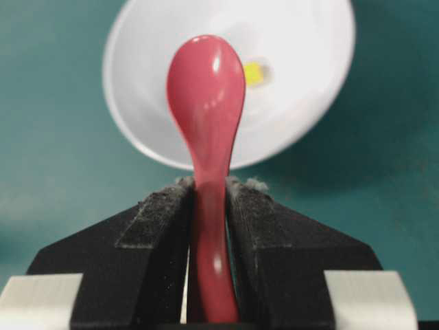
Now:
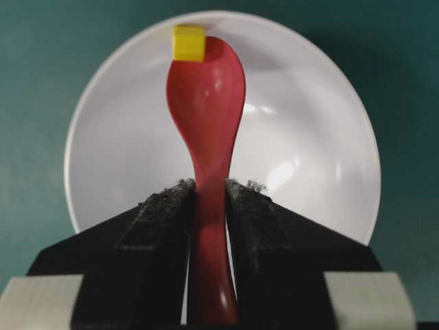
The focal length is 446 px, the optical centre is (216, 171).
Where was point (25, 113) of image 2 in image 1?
[79, 54]
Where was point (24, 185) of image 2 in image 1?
[65, 109]
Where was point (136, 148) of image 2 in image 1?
[165, 54]
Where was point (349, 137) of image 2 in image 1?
[330, 19]
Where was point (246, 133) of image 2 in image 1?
[253, 53]
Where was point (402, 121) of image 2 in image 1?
[378, 46]
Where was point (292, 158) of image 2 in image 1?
[288, 68]
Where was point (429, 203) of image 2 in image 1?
[400, 105]
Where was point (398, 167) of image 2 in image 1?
[375, 79]
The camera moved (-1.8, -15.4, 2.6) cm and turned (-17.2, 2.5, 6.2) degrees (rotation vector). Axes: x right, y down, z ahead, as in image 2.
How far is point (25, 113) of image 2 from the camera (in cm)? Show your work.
Match in image 1: (79, 54)
Lens distortion: small
Without the rotation = (79, 54) rotated by (17.2, -2.5, -6.2) degrees = (15, -90)
Disparity in y = -90 − 113 = -203 px
Pixels from centre = -90 − 171 = -261 px
Depth = (focal length × move down − pixels from centre × move ahead) / disparity = (446 × (-15.4) − (-261) × 2.6) / (-203) = (-6868.4 − (-678.6)) / (-203) = -6189.8 / (-203) = 30.5 cm
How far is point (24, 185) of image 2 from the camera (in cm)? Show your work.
Match in image 1: (65, 109)
Lens distortion: small
Without the rotation = (65, 109) rotated by (17.2, -2.5, -6.2) degrees = (14, -20)
Disparity in y = -20 − 185 = -205 px
Pixels from centre = -20 − 171 = -191 px
Depth = (focal length × move down − pixels from centre × move ahead) / disparity = (446 × (-15.4) − (-191) × 2.6) / (-205) = (-6868.4 − (-496.6)) / (-205) = -6371.8 / (-205) = 31.1 cm
